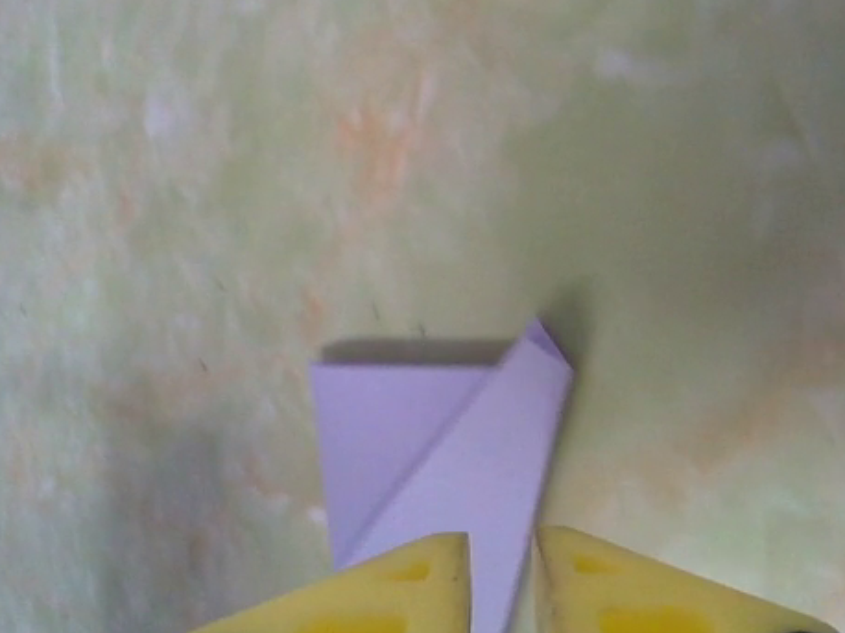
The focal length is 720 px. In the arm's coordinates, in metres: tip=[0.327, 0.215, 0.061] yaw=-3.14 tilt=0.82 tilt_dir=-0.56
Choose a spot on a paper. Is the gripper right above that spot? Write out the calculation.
Paper: pixel (430, 447)
Going straight down, the gripper lands at: (679, 475)
Error right in the picture ≈ -0.063 m
Error up in the picture ≈ -0.005 m (as if seen from straight overhead; perspective puts the point's pixel above the landing spot)
Picture right, in the arm's axes = (cos(yaw), sin(yaw)) = (cos(-3.14), sin(-3.14)) = (-1.000, -0.002)
Picture up, in the arm's axes = (-sin(yaw), cos(yaw)) = (0.002, -1.000)
Move = error right * picture right + error up * picture up = -0.063 * (-1.000, -0.002) + (-0.005) * (0.002, -1.000) = (0.063, 0.005) m
Goal = tip + move = (0.327, 0.215) + (0.063, 0.005) = (0.390, 0.220) m
Length of the move = sqrt(0.063^2 + 0.005^2) = 0.063 m
Lined up (within 0.02 m)? 0.063 >= 0.02, so no
